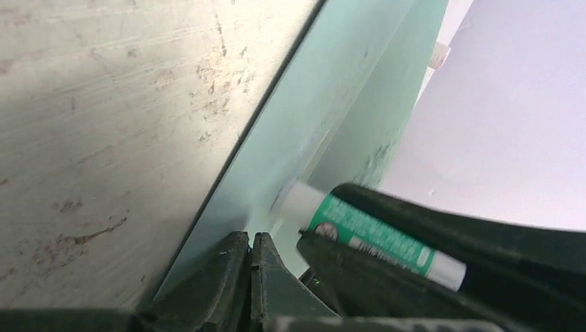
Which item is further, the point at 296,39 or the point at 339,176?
the point at 339,176

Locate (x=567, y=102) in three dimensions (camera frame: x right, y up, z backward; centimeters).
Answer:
(39.0, 9.0, -62.3)

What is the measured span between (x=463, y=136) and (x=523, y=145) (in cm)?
8.6

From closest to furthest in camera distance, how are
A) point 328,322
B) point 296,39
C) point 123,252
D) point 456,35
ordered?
1. point 328,322
2. point 123,252
3. point 296,39
4. point 456,35

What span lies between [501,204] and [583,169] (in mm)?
125

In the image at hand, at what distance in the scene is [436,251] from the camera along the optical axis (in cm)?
16.2

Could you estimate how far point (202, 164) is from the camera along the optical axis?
9.7 centimetres

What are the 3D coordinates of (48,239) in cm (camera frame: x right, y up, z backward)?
(-3.8, -1.1, -6.1)

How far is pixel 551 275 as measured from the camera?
0.15 metres

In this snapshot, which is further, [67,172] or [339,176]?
[339,176]

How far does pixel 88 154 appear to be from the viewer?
60 millimetres

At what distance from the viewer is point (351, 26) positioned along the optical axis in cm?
13.9

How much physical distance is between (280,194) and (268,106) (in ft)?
0.20

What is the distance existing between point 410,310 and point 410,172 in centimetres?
64.2

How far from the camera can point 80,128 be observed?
56 millimetres

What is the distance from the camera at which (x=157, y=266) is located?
0.338 feet

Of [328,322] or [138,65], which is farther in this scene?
[138,65]

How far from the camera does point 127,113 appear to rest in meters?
0.06

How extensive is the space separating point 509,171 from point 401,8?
59.6 cm

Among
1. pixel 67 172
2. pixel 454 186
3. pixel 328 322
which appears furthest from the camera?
pixel 454 186

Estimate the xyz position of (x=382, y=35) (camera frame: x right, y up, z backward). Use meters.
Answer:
(0.037, 0.054, -0.180)

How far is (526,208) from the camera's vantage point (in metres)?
0.70

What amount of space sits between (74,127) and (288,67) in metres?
0.07
